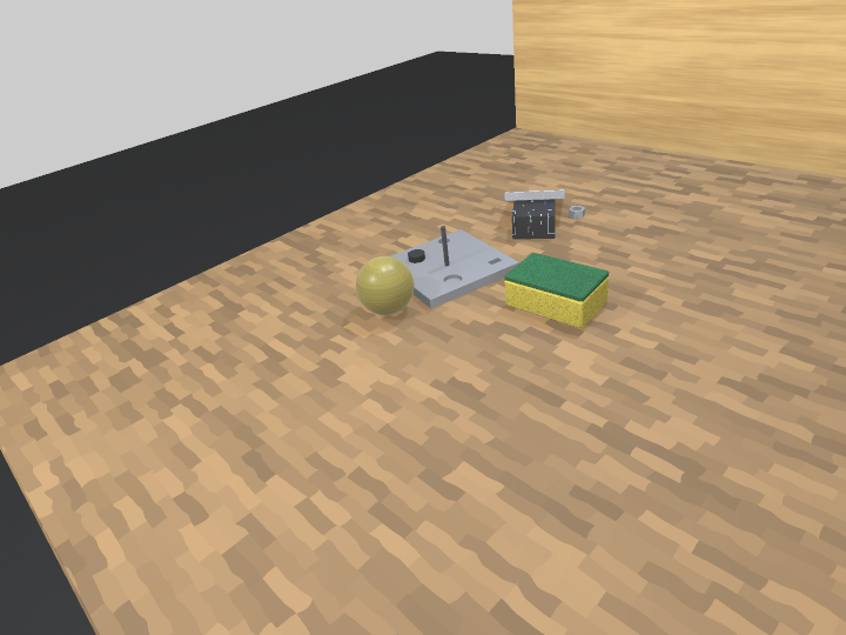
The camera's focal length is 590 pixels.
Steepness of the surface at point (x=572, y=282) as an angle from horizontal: 0°
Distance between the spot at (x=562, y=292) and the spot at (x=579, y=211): 25.4 centimeters
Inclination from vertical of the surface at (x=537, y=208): 90°
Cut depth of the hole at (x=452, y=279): 0.5 centimeters
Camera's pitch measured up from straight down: 57°
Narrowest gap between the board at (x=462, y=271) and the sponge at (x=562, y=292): 3.0 centimeters
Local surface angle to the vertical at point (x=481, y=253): 90°
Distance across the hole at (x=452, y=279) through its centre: 2.2 centimeters
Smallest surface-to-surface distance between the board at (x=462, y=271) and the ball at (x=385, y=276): 1.1 centimeters
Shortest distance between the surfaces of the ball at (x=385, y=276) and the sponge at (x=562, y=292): 9.8 centimeters
